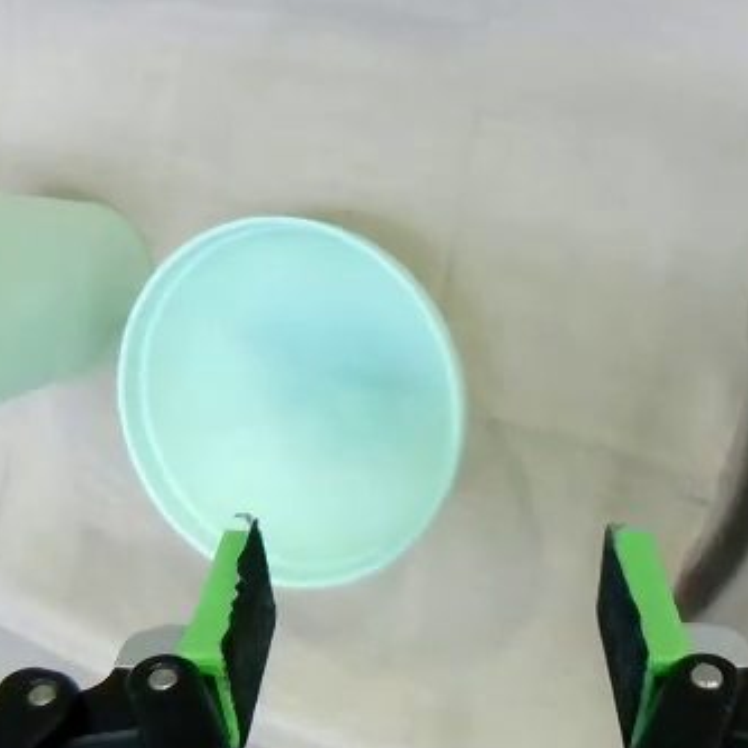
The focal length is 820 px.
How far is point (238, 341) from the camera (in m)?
0.27
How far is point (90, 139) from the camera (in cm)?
30.6
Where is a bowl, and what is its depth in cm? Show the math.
Position in the image: (292, 401)
Edge pixels: (291, 218), (291, 587)
Span in the image = 587 − 218 = 369 px
Real span ≈ 11.4 cm
Distance = focal length × real span ÷ span in the image = 820 × 11.4 ÷ 369 = 25.3 cm
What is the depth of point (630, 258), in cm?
24.7
